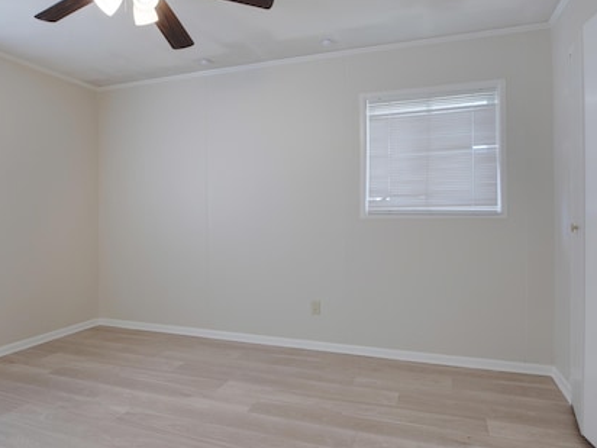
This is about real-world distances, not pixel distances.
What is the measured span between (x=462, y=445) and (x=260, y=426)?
1.05 metres

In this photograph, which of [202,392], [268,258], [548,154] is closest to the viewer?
[202,392]

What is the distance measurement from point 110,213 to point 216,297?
152 centimetres

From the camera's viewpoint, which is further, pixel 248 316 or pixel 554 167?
pixel 248 316

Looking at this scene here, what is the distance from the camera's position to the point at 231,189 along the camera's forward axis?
4.10 metres

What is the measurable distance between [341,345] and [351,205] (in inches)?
48.0

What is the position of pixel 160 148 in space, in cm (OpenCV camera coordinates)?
(-144, -78, 431)

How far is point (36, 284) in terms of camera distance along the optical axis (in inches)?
148

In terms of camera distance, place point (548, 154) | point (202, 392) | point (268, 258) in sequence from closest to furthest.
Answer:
point (202, 392)
point (548, 154)
point (268, 258)

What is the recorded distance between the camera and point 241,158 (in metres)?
4.07

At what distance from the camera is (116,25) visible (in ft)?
9.72

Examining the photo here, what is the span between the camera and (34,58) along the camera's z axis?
352 centimetres

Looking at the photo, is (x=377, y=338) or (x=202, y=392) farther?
(x=377, y=338)

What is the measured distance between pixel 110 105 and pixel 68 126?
554 millimetres

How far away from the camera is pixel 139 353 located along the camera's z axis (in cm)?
366

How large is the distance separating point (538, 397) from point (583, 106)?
5.98 ft

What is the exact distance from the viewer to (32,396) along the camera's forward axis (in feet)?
8.79

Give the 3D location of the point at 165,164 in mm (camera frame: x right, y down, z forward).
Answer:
(-1375, -615, 4299)

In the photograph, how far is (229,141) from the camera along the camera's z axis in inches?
161

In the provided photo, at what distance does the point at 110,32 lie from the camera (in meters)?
3.08

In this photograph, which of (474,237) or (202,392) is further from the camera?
(474,237)

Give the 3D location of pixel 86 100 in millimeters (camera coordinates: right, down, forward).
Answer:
(-2275, -1322, 4329)

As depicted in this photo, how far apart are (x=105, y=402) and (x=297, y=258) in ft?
6.44
